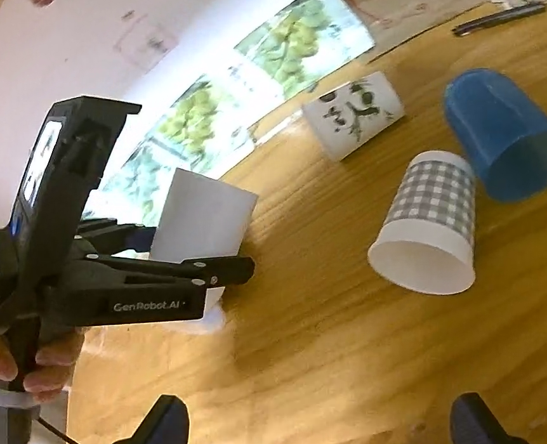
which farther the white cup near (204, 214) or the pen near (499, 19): pen
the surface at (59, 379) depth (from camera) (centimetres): 19.0
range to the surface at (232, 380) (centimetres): 36.7
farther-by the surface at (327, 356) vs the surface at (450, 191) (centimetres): 6.7
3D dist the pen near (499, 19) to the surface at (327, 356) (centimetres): 39.5
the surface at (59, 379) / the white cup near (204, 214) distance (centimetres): 13.3
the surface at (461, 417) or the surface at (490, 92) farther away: surface at (490, 92)
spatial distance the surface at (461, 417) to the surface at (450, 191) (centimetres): 17.2
